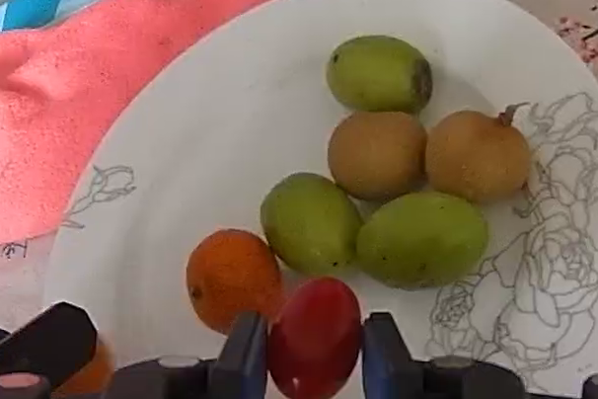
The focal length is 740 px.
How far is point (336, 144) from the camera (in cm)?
22.3
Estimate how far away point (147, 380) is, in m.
0.091
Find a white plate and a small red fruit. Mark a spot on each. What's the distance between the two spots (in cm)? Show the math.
White plate: pixel (240, 114), depth ≈ 27.4 cm
Small red fruit: pixel (311, 350), depth ≈ 13.0 cm
Difference across the image ≈ 5.7 cm
Depth difference = 27.4 − 13.0 = 14.4 cm
Distance = √(difference across the image² + depth difference²) = √(5.7² + 14.4²) = 15.5 cm
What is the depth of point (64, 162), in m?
0.298
